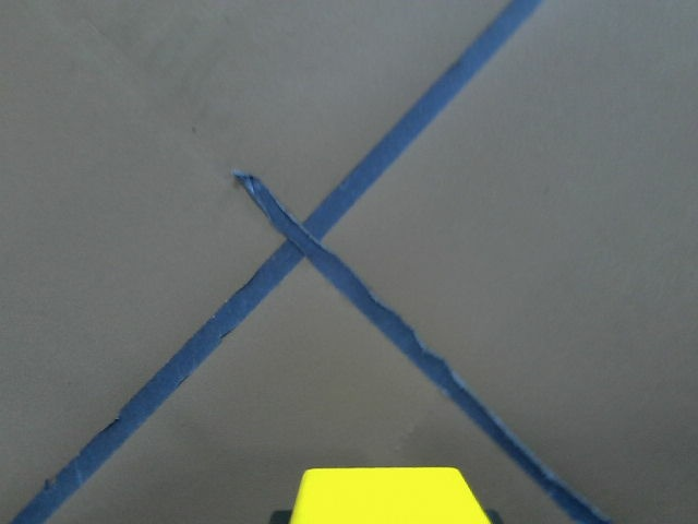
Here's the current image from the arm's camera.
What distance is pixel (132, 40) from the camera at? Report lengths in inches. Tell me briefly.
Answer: Pixel (132, 40) sits about 8.2 in away.
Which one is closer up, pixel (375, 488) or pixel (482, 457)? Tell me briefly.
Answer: I'd say pixel (375, 488).
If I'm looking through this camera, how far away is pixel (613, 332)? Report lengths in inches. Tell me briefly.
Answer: I'd say 7.9 in.
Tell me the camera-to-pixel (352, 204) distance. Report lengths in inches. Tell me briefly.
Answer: It's roughly 8.0 in from the lens.
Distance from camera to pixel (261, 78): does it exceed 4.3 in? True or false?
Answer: true
